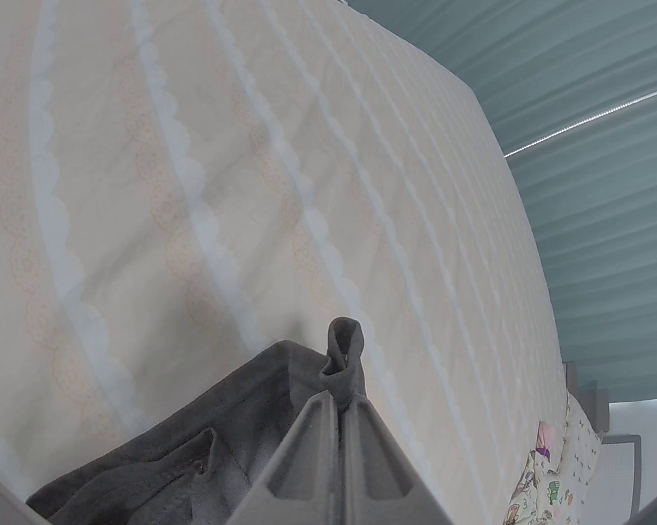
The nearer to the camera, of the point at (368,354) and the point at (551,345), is the point at (368,354).
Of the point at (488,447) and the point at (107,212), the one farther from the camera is the point at (488,447).
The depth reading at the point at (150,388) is 4.2 inches.
